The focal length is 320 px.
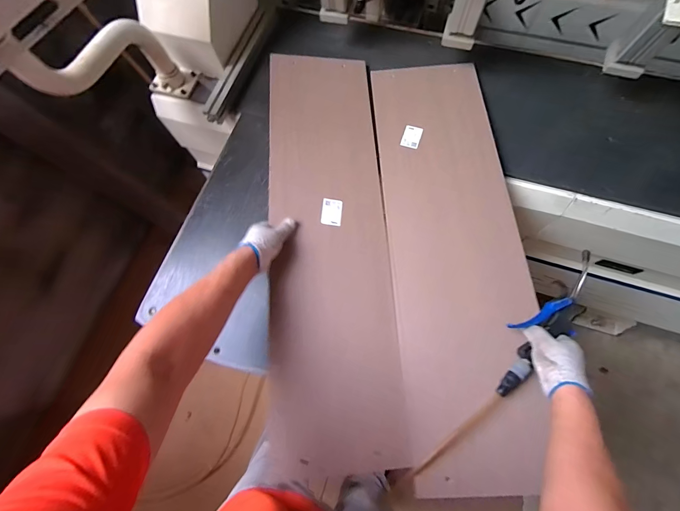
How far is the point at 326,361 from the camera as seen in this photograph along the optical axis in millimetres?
597

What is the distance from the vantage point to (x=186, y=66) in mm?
856

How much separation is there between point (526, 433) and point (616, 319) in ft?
3.79

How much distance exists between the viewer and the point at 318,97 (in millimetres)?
806

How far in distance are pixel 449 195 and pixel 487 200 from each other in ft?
0.26

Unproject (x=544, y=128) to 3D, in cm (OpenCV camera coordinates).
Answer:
(56.3, -35.0, 87.6)

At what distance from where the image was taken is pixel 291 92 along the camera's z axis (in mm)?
798

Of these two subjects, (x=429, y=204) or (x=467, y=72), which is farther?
(x=467, y=72)

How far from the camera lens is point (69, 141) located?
1103 mm

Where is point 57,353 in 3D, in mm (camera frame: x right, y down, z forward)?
(-1210, 419, 1359)

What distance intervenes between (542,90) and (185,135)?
105.6 cm

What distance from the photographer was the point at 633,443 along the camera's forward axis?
4.013 ft

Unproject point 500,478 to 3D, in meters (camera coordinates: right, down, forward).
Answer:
(0.268, 0.373, 0.534)

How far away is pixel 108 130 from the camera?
4.055 ft

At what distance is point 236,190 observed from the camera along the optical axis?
2.519ft

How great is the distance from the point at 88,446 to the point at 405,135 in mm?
761

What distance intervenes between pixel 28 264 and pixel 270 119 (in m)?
1.10

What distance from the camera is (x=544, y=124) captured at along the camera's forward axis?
0.88 metres

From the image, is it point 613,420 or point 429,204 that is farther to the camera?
point 613,420

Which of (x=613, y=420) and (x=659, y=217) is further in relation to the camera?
(x=613, y=420)

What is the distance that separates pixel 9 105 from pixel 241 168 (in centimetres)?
71.0

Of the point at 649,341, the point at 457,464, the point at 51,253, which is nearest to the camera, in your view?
the point at 457,464

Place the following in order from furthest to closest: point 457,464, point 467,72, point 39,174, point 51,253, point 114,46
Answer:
point 51,253, point 39,174, point 467,72, point 114,46, point 457,464
